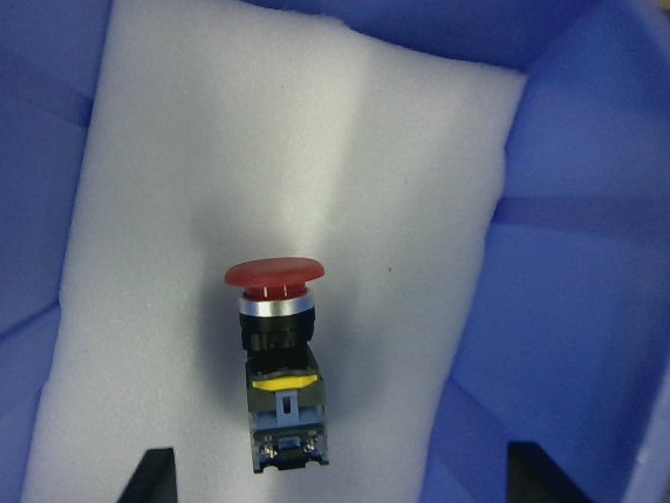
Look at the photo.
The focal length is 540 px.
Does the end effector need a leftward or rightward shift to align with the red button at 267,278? left
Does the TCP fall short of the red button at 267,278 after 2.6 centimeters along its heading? yes
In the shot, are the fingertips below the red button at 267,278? yes
